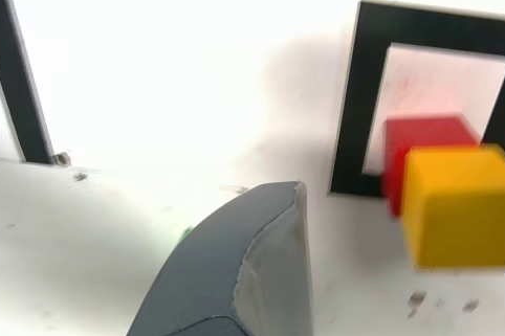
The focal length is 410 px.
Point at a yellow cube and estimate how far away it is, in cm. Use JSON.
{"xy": [464, 196], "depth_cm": 15.5}
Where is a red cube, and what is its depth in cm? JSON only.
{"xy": [405, 134], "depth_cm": 20.3}
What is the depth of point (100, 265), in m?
0.294
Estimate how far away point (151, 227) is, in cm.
27.3
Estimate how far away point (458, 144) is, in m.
0.187
